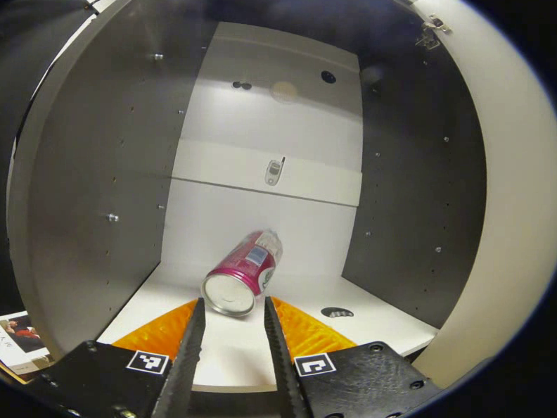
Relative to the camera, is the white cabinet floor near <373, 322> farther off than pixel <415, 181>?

No

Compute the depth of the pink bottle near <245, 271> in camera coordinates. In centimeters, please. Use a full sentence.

Seen from the camera, the pink bottle near <245, 271> lies at a depth of 21cm.

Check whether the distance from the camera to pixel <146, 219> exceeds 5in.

Yes

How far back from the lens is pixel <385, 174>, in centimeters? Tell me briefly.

Pixel <385, 174> is at a depth of 36cm.

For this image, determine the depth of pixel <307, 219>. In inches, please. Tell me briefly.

Pixel <307, 219> has a depth from the camera of 16in.

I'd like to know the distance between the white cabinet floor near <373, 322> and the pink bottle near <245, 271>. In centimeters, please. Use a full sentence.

The pink bottle near <245, 271> lies at a distance from the white cabinet floor near <373, 322> of about 18cm.

